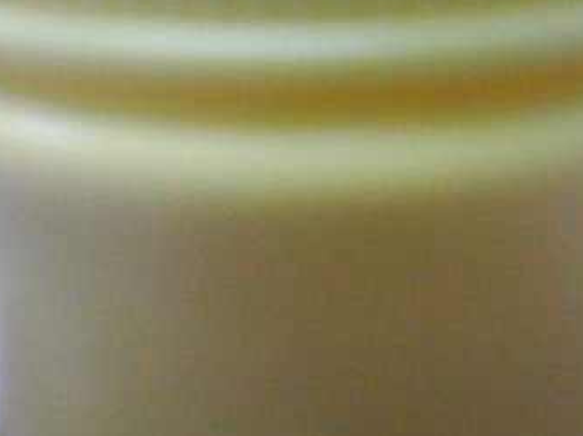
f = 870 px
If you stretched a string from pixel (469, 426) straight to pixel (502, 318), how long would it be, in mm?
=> 20 mm
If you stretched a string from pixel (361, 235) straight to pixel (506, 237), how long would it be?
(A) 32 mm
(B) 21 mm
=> B
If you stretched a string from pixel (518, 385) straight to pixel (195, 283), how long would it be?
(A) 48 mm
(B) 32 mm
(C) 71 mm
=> A
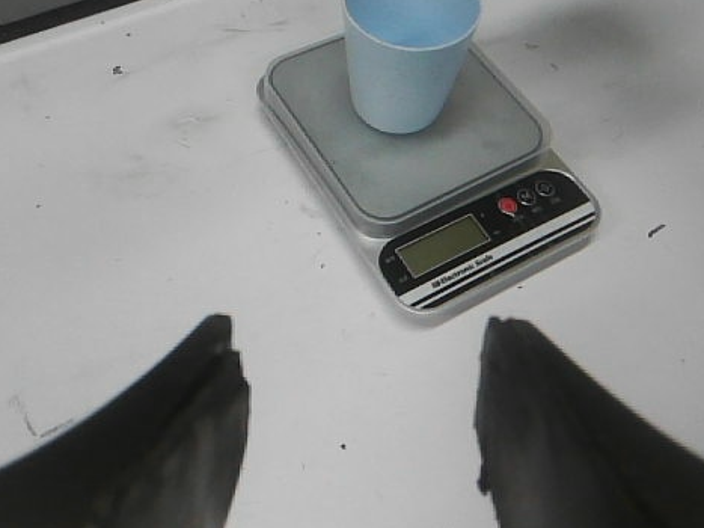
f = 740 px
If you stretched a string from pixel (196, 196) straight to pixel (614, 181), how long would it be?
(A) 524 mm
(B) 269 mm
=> B
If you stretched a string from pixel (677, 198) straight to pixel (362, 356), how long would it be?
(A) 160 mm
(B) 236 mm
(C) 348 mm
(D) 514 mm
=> B
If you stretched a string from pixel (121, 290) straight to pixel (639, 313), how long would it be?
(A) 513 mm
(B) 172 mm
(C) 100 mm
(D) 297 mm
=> D
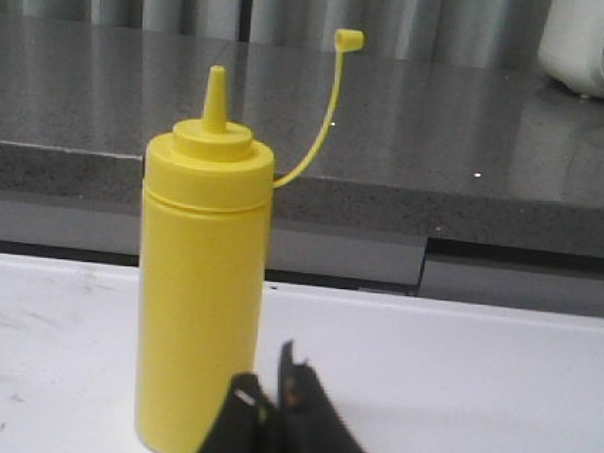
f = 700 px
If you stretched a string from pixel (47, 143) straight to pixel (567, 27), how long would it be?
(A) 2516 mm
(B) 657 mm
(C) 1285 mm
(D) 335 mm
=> B
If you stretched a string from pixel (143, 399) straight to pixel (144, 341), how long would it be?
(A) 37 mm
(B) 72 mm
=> A
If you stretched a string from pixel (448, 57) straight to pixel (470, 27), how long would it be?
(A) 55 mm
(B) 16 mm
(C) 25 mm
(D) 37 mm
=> A
